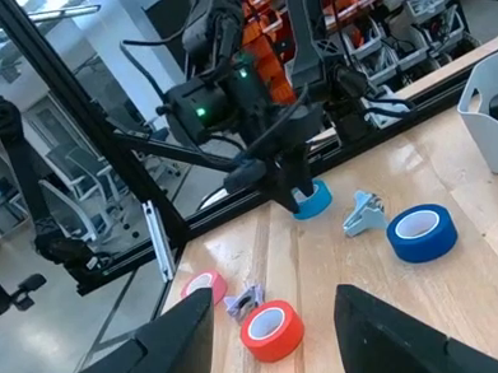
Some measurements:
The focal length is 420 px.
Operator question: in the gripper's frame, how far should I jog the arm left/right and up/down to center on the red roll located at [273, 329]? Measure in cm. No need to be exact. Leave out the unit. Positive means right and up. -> (3, -19)
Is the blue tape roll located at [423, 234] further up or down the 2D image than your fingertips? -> up
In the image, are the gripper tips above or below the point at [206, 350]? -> above
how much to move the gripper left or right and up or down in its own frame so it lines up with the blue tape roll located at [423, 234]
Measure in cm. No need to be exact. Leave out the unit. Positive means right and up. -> (17, -8)
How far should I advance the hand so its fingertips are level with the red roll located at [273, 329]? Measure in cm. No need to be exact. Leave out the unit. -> 27
